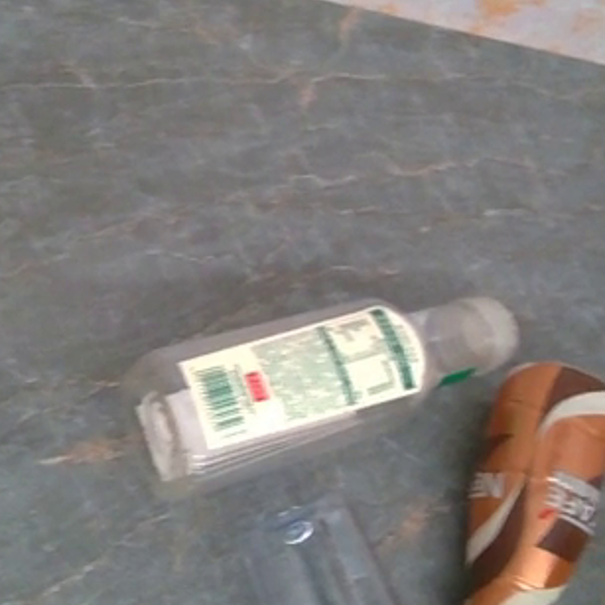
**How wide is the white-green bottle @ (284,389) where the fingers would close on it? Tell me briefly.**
52 millimetres

